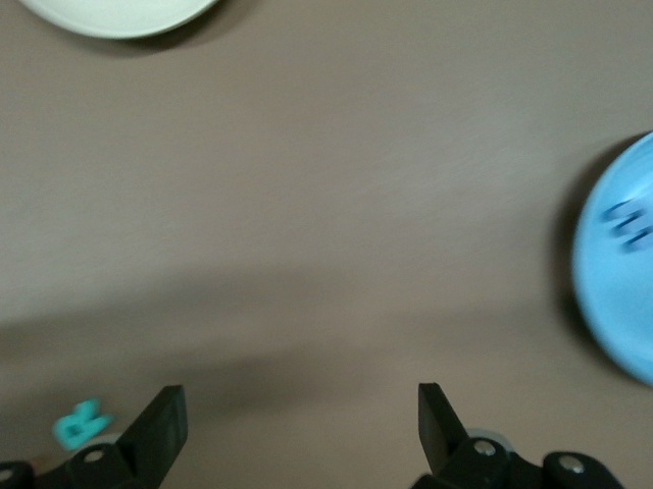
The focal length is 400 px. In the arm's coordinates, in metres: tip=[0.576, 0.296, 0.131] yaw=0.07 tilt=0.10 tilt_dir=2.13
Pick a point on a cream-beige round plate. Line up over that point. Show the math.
Cream-beige round plate: at (112, 19)
Where the gripper would land: (321, 320)
Gap right in the image ~ -0.149 m
Gap up in the image ~ 0.222 m
Image right, in the arm's axes = (cos(yaw), sin(yaw)) = (cos(0.07), sin(0.07)) = (0.998, 0.070)
Image up, in the arm's axes = (-sin(yaw), cos(yaw)) = (-0.070, 0.998)
Move = gap right * image right + gap up * image up = -0.149 * (0.998, 0.070) + 0.222 * (-0.070, 0.998) = (-0.164, 0.211) m
Goal = tip + move = (0.576, 0.296) + (-0.164, 0.211) = (0.412, 0.507) m
Length of the move = sqrt((-0.164)**2 + 0.211**2) = 0.267 m
Already lined up (within 0.02 m)? 0.267 >= 0.02, so no
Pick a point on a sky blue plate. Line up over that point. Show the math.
Sky blue plate: at (613, 245)
Where the gripper would land: (321, 320)
Gap right in the image ~ 0.213 m
Gap up in the image ~ 0.054 m
Image right, in the arm's axes = (cos(yaw), sin(yaw)) = (cos(0.07), sin(0.07)) = (0.998, 0.070)
Image up, in the arm's axes = (-sin(yaw), cos(yaw)) = (-0.070, 0.998)
Move = gap right * image right + gap up * image up = 0.213 * (0.998, 0.070) + 0.054 * (-0.070, 0.998) = (0.209, 0.069) m
Goal = tip + move = (0.576, 0.296) + (0.209, 0.069) = (0.785, 0.365) m
Length of the move = sqrt(0.209**2 + 0.069**2) = 0.220 m
Already lined up (within 0.02 m)? 0.220 >= 0.02, so no
